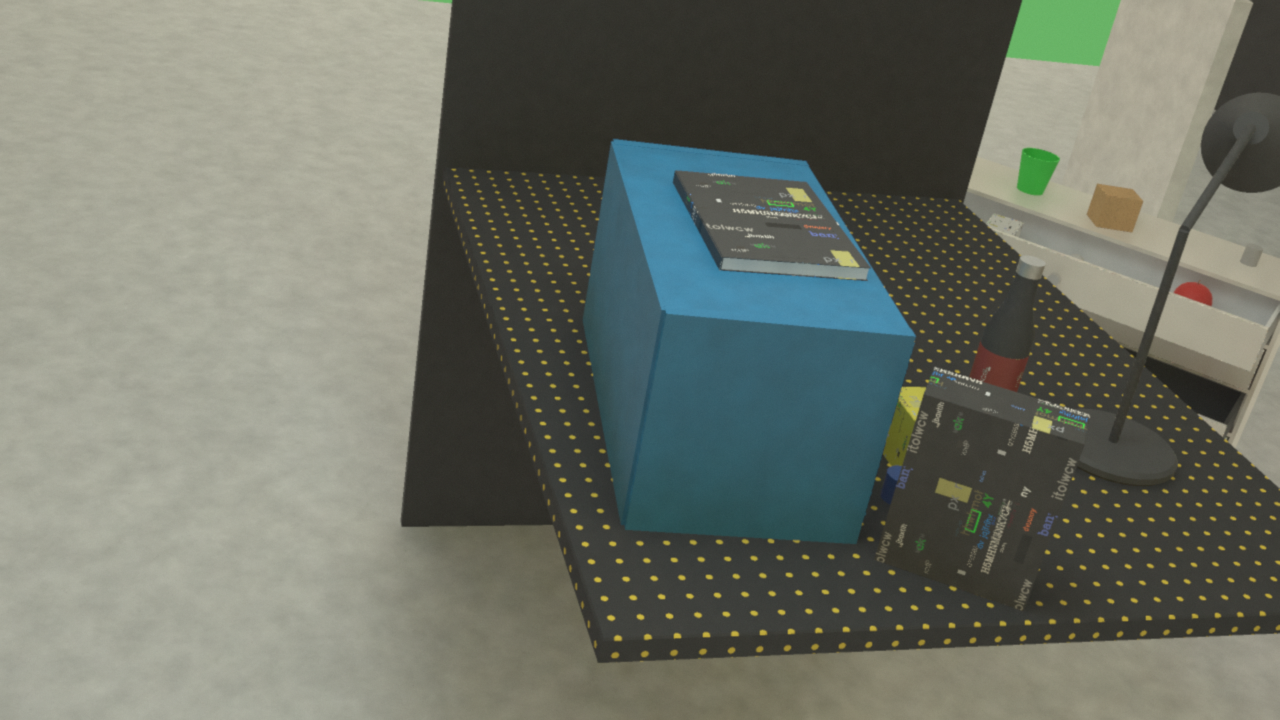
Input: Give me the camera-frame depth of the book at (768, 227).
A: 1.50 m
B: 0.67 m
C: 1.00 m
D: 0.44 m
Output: A
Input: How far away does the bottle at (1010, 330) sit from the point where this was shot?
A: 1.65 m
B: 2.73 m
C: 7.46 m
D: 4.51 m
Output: A
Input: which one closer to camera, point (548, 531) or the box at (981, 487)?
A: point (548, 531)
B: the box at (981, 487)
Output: B
